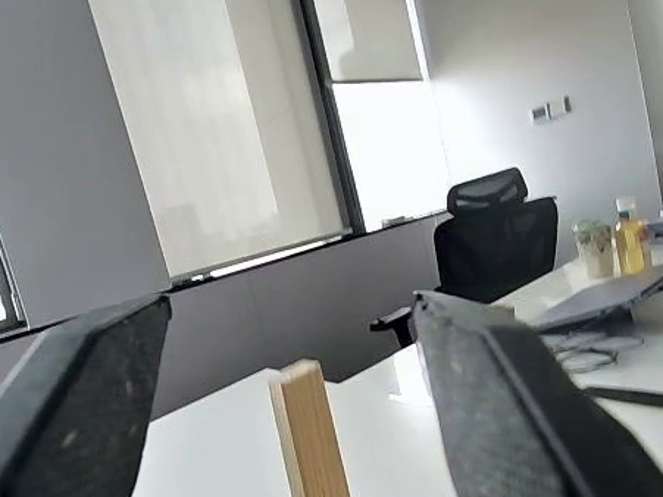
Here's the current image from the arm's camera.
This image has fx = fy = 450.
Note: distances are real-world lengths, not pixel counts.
Distance of pixel x=43, y=466 relative to pixel x=443, y=418?
=> Approx. 2.7 inches
Estimate the distance between the camera and pixel x=644, y=309.
=> Approx. 32.8 inches
Which has the larger distance to the camera, pixel x=155, y=278 or pixel x=130, y=383?
=> Pixel x=155, y=278
